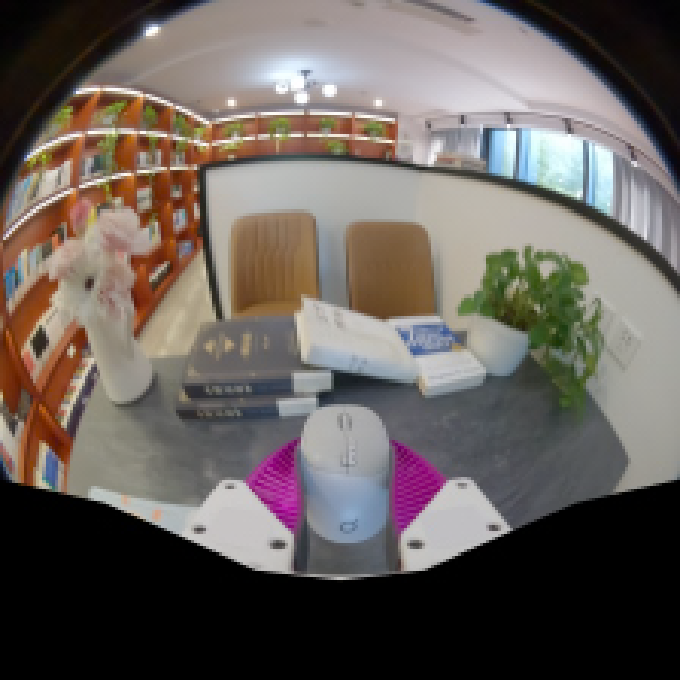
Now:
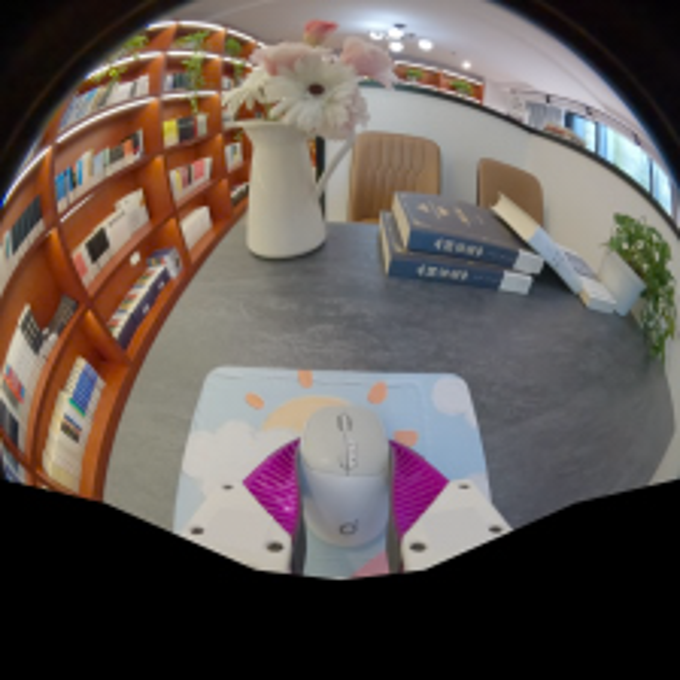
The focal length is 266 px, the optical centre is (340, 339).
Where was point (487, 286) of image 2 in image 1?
[266, 416]
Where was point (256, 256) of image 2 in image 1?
[111, 401]
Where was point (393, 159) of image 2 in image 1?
[268, 241]
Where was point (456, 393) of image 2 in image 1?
hidden
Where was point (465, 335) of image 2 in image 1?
[223, 473]
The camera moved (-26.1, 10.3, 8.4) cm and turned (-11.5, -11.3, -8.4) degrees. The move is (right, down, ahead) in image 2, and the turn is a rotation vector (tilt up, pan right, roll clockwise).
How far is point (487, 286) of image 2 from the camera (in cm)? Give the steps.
Match in image 1: (266, 416)
Lens distortion: too large to triangulate
Depth: about 34.3 cm
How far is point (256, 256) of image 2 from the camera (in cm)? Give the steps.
Match in image 1: (111, 401)
Lens distortion: too large to triangulate
Depth: about 38.2 cm
